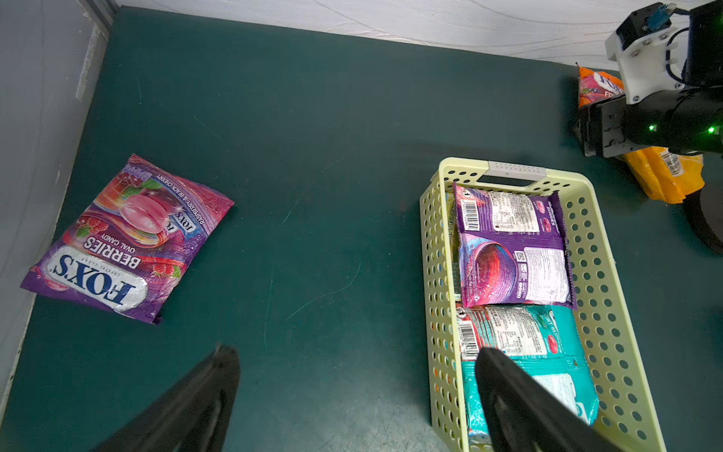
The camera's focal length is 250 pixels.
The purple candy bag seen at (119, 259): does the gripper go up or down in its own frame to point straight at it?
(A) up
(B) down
(B)
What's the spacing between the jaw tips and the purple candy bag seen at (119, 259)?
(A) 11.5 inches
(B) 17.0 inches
(A)
